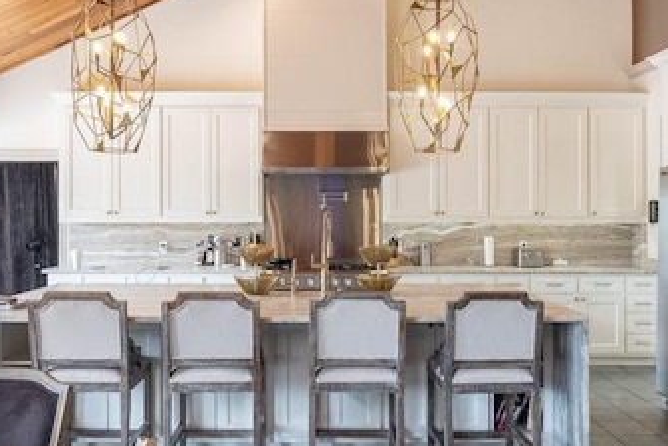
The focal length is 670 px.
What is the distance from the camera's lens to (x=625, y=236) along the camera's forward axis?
21.7ft

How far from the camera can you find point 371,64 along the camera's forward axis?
20.5 ft

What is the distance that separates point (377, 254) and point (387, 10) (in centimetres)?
346

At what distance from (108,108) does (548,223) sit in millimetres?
4514

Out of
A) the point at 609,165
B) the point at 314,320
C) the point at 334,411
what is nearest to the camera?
the point at 314,320

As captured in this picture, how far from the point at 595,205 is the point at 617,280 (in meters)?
0.76

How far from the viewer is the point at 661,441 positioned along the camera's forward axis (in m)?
4.25

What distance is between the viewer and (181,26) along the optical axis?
6.82 metres

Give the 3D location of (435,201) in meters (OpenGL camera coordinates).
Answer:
(0.99, 0.21, -6.41)

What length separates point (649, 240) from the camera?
6.43m

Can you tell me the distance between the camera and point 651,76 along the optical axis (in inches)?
246

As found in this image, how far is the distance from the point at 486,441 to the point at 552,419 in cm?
59

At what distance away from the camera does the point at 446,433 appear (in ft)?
11.0

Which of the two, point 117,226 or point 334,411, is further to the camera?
point 117,226

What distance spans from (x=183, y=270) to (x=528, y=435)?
372 cm

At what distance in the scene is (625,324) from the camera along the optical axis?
6.14 m

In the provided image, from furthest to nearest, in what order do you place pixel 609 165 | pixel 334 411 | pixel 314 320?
pixel 609 165 → pixel 334 411 → pixel 314 320

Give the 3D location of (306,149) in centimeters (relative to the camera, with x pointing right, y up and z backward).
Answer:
(-25, 68, -619)

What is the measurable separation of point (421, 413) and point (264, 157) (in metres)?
3.10

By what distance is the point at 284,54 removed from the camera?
6.24m

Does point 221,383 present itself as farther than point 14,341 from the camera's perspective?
No

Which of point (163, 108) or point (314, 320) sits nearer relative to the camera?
point (314, 320)

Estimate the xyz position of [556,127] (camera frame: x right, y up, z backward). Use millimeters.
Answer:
(2156, 922, -6365)
